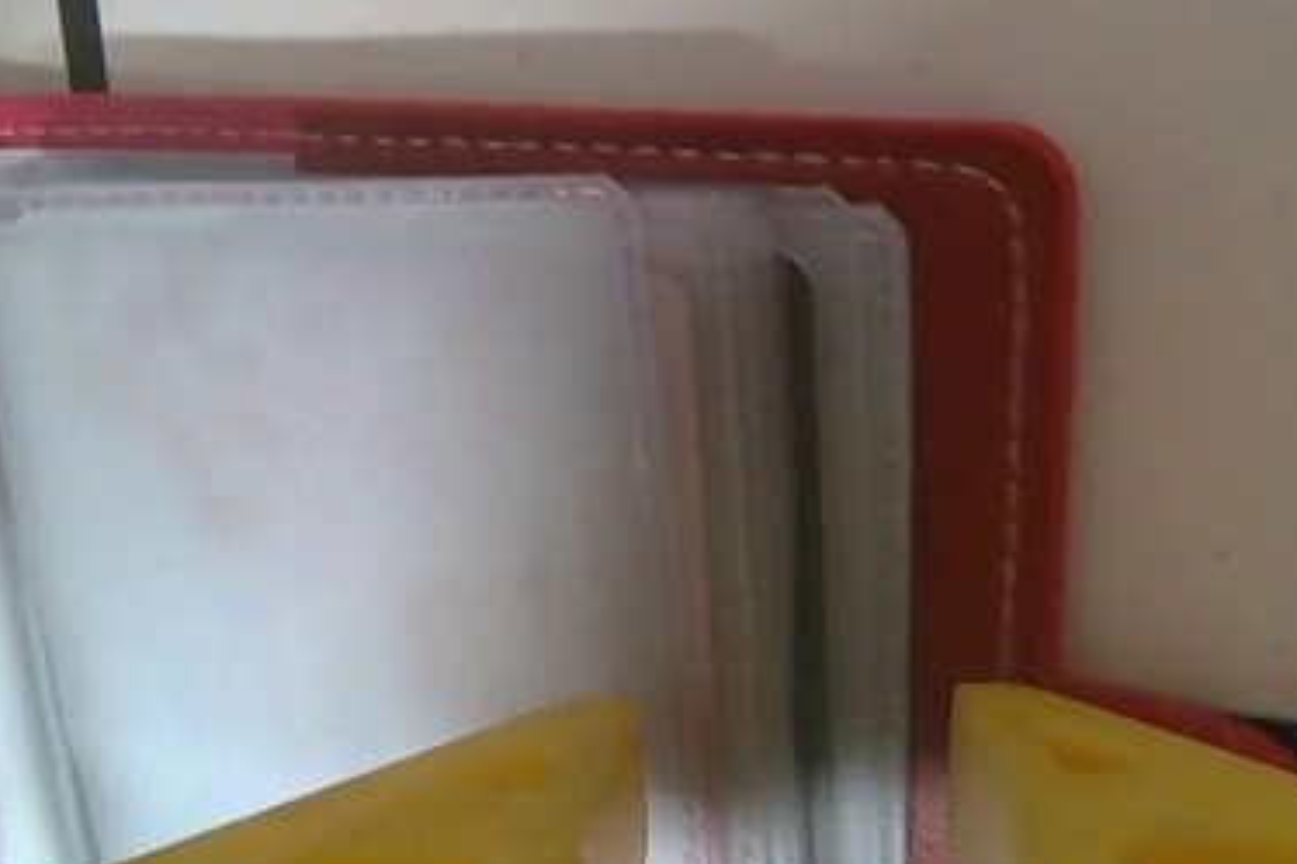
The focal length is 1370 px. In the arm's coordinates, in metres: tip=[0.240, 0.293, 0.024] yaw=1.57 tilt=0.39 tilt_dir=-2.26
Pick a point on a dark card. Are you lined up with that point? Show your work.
Dark card: pixel (806, 456)
Where the gripper would land: (817, 724)
Gap right in the picture ≈ -0.001 m
Gap up in the picture ≈ 0.020 m
Picture right, in the arm's axes = (cos(yaw), sin(yaw)) = (cos(1.57), sin(1.57)) = (0.001, 1.000)
Picture up, in the arm's axes = (-sin(yaw), cos(yaw)) = (-1.000, 0.001)
Move = gap right * picture right + gap up * picture up = -0.001 * (0.001, 1.000) + 0.020 * (-1.000, 0.001) = (-0.020, -0.001) m
Goal = tip + move = (0.240, 0.293) + (-0.020, -0.001) = (0.220, 0.292) m
Distance to move = sqrt((-0.020)^2 + (-0.001)^2) = 0.02002 m
Lined up (within 0.02 m)? 0.02002 >= 0.02, so no
